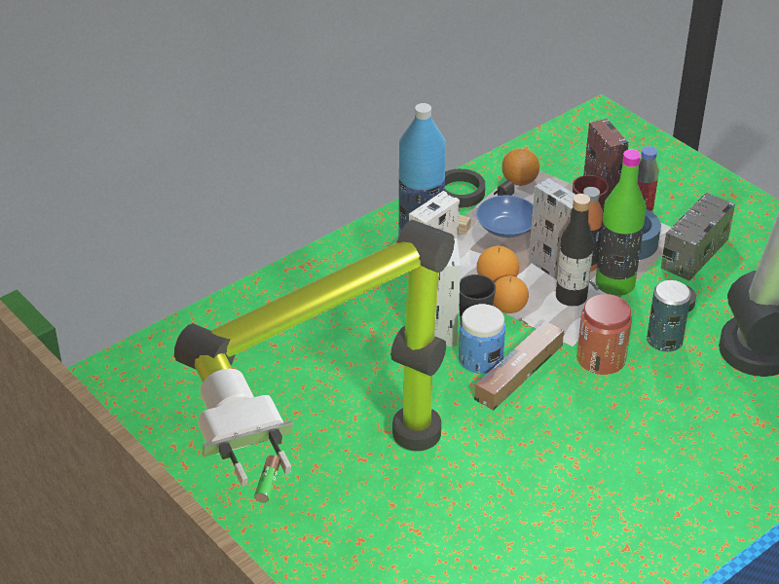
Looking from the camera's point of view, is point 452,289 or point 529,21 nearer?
point 452,289

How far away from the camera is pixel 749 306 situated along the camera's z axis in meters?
2.675

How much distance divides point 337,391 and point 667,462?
58.3 centimetres

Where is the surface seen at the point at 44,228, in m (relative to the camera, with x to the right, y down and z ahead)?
(-1.012, -0.187, 4.483)

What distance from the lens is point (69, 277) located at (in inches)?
169.89

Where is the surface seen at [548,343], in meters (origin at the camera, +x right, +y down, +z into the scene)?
(0.284, 0.091, 2.732)

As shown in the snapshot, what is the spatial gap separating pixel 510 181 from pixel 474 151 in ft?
5.533

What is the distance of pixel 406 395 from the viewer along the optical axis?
253.3cm

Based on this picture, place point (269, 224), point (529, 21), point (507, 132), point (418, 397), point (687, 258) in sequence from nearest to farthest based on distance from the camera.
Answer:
point (418, 397)
point (687, 258)
point (269, 224)
point (507, 132)
point (529, 21)

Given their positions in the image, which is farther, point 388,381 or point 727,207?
point 727,207

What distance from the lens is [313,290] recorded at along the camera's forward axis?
2302 millimetres

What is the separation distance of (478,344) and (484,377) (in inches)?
2.32

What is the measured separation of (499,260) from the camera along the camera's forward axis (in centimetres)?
285.6

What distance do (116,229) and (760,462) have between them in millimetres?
2429

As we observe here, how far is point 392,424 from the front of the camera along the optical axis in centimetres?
259.1

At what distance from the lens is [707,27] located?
406.5 cm

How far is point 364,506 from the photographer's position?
2495mm
